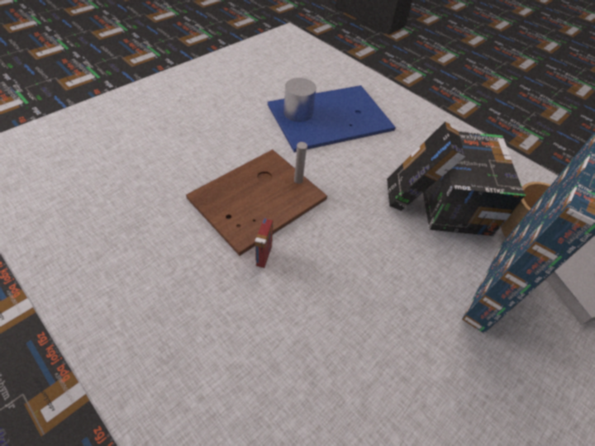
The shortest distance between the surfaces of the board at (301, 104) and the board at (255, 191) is 1.1in.
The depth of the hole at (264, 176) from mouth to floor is 0.2in.
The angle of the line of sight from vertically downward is 38 degrees.
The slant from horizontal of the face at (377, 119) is 0 degrees.
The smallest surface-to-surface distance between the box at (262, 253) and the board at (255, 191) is 0.2in.
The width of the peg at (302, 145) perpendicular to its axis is 0.5in.
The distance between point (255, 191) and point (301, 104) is 7.2in.
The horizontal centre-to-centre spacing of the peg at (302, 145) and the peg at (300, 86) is 6.6in.
